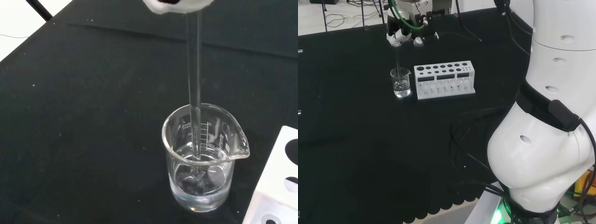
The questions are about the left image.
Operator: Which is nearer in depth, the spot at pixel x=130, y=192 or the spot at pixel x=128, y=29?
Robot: The spot at pixel x=130, y=192.
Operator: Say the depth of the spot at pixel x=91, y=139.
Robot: 38 centimeters.
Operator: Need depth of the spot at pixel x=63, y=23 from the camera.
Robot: 59 centimeters.
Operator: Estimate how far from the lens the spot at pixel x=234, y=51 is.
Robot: 47 centimeters.
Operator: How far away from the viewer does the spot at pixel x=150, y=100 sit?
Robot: 41 centimeters.
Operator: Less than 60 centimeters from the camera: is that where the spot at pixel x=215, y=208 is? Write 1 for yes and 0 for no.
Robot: 1
